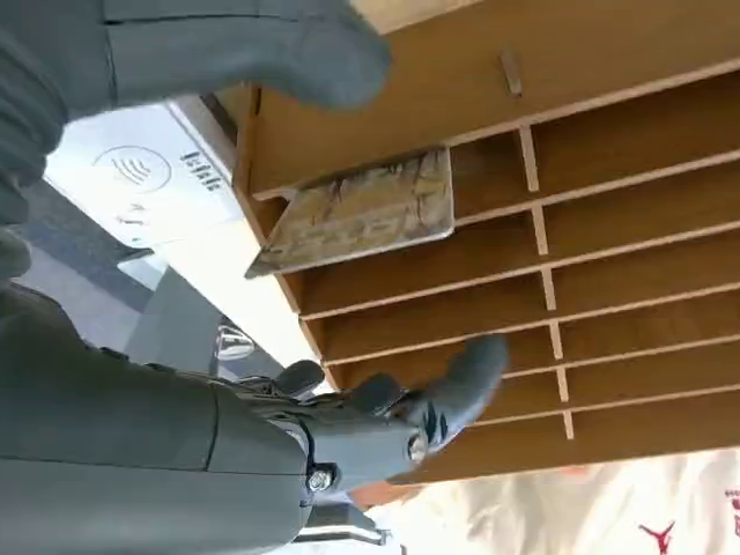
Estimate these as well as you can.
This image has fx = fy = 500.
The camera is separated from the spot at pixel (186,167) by 22 centimeters.
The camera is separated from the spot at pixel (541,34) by 17 centimeters.
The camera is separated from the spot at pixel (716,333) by 19 centimeters.
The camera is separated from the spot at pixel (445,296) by 22 centimeters.
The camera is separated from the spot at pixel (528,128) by 16 centimeters.
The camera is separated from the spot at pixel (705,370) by 21 centimeters.
